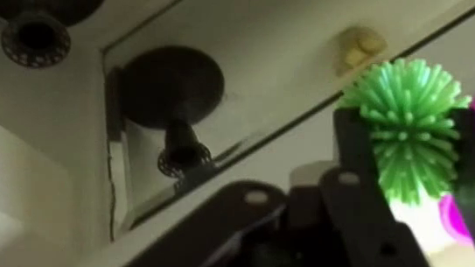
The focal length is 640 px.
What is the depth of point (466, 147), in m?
0.148
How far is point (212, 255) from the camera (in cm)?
10.3
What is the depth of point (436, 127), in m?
0.160
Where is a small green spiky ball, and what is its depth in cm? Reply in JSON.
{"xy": [405, 95], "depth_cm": 16.6}
